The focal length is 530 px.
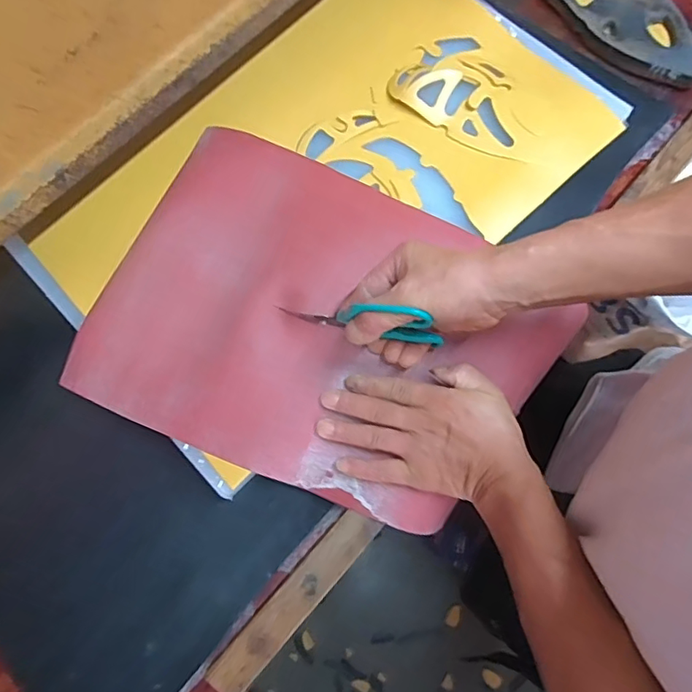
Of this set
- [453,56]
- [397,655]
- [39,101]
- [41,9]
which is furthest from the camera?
[397,655]

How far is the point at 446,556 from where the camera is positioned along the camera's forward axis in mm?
1280

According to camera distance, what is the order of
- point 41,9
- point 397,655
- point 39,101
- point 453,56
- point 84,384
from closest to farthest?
point 41,9
point 39,101
point 84,384
point 453,56
point 397,655

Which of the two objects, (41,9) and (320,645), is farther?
(320,645)

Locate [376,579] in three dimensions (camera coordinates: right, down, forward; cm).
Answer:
(7.3, 56.3, 128.0)

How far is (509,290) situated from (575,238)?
0.183ft

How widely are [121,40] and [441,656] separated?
1.321 metres

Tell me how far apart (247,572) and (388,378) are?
220 millimetres

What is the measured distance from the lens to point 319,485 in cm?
48.7

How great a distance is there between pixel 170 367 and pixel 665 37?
68.6cm

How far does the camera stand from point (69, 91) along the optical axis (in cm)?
46.3

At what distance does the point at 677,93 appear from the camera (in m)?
0.635

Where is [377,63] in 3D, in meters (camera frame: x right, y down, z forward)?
(0.037, -0.333, 0.625)

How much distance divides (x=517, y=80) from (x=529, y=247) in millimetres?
321

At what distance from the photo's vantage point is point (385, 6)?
2.146ft

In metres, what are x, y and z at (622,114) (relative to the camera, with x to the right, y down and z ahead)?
(0.311, -0.261, 0.597)

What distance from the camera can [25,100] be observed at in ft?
1.439

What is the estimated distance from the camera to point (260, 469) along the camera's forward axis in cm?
48.1

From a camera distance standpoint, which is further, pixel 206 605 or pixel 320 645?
pixel 320 645

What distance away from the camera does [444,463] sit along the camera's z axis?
0.456 meters

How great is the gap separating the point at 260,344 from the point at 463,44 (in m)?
0.426

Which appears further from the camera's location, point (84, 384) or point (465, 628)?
point (465, 628)

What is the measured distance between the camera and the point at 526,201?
0.552 meters
